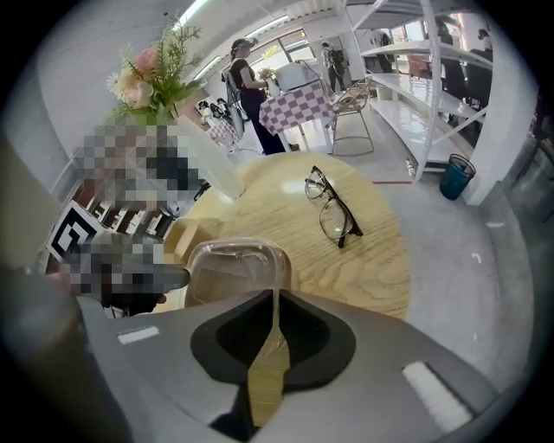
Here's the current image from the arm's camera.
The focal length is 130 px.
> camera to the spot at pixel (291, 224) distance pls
about 0.201 m
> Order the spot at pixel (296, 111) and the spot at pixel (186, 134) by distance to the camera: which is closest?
the spot at pixel (186, 134)
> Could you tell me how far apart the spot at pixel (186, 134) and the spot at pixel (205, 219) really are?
about 0.217 m
